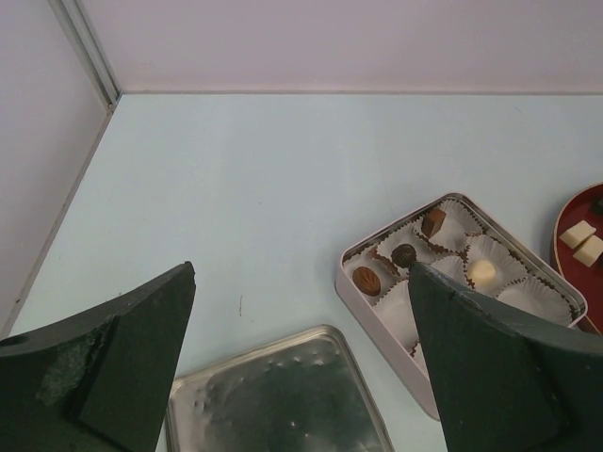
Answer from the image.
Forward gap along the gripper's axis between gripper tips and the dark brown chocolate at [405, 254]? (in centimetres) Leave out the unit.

16.1

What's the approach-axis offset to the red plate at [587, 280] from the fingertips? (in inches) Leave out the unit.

5.4

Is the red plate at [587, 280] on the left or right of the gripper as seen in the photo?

right

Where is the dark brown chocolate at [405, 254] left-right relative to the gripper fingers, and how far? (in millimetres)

right 117

